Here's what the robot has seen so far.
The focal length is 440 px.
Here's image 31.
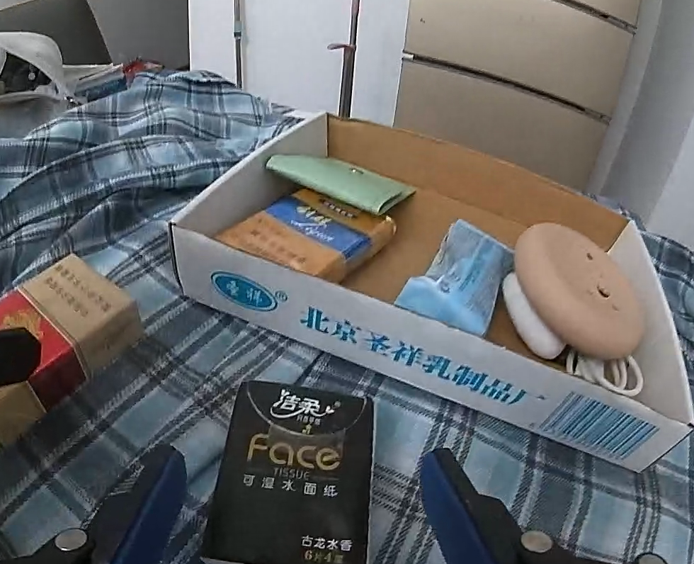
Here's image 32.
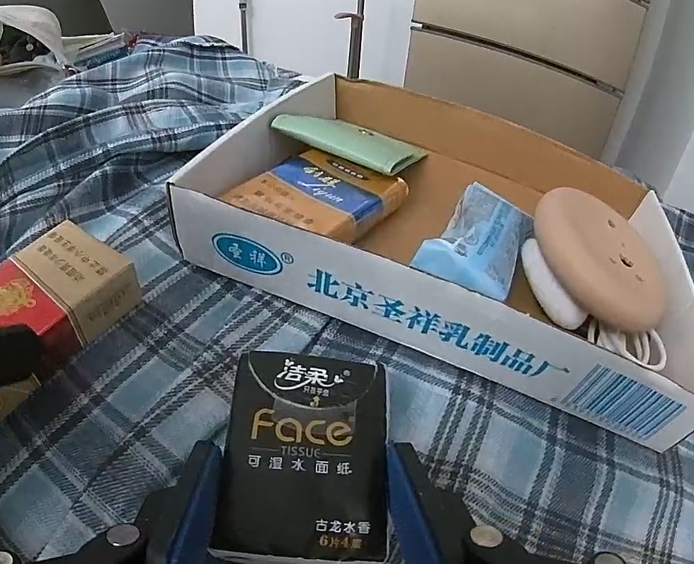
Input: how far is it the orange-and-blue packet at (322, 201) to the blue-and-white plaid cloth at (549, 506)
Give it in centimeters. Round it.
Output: Estimated: 16cm.
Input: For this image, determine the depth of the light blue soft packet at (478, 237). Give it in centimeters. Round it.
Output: Looks like 18cm.
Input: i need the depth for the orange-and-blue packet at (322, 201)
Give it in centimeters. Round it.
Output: Depth: 20cm.
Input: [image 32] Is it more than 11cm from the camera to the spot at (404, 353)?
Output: yes
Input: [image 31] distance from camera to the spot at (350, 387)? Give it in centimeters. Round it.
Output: It's roughly 17cm from the lens.
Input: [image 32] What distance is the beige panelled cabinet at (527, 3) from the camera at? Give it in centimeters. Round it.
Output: 76cm, roughly.
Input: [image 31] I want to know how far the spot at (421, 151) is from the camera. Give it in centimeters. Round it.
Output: Maybe 30cm.
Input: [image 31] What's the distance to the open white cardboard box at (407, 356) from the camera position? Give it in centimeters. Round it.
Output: Looks like 16cm.
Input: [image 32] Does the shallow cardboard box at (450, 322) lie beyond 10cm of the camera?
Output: yes
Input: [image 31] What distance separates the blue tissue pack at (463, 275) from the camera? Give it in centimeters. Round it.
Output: 19cm.
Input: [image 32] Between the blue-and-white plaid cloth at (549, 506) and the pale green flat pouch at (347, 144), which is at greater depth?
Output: The farther one is the pale green flat pouch.
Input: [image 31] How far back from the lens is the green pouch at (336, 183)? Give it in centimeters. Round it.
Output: 24cm, roughly.
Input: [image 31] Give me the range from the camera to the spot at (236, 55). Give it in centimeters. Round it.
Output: Somewhere near 151cm.
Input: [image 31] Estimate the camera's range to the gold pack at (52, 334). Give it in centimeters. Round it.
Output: 14cm.
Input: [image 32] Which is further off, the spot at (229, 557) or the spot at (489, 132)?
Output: My answer is the spot at (489, 132).
